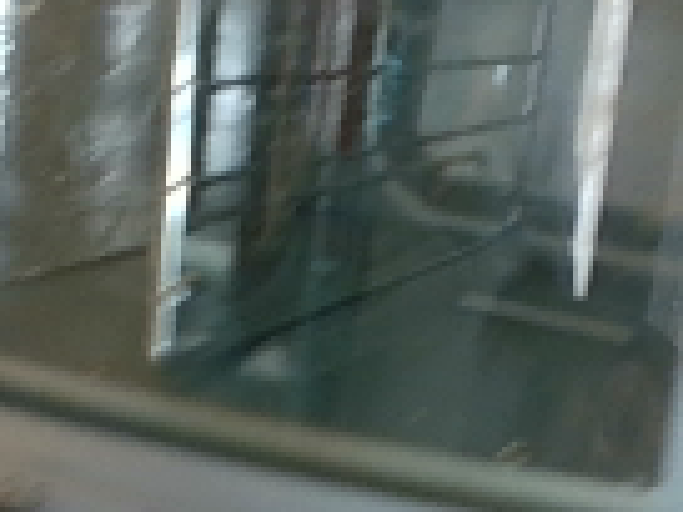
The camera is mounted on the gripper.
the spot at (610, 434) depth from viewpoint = 28.1 centimeters
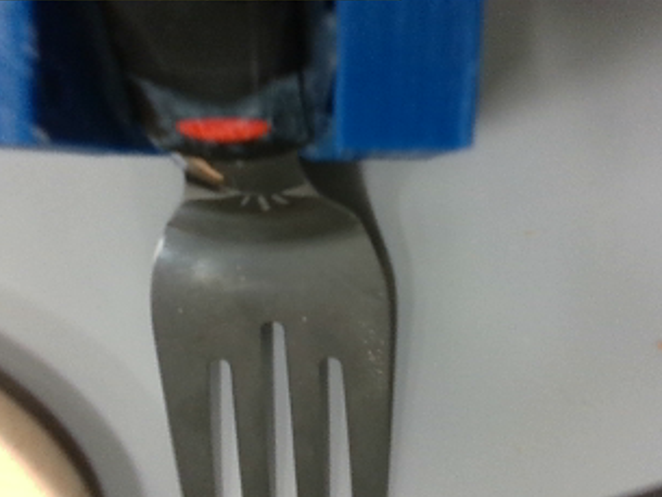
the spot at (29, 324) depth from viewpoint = 12.6 centimeters
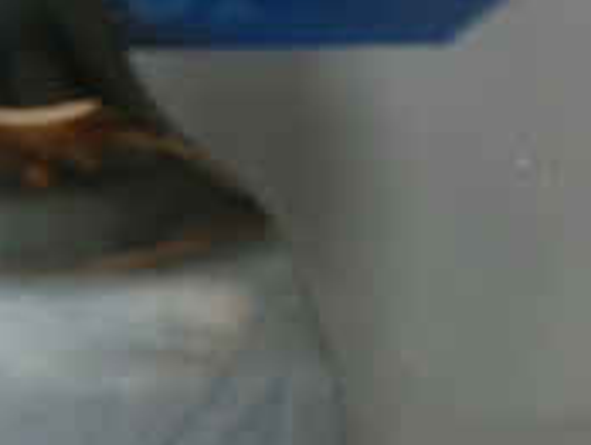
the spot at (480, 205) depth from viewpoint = 13.9 centimeters
